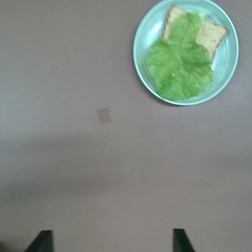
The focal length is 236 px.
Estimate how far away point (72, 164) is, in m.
0.50
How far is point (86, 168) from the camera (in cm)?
50.3
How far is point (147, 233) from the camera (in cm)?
52.9
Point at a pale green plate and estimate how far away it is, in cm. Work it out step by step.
Location: (229, 66)
Edges: (133, 53), (238, 53)
Apparent size = 238 - 133 = 105 px
True size ≈ 20.3 cm
Distance from the camera = focal length * true size / apparent size = 236 * 20.3 / 105 = 45.6 cm
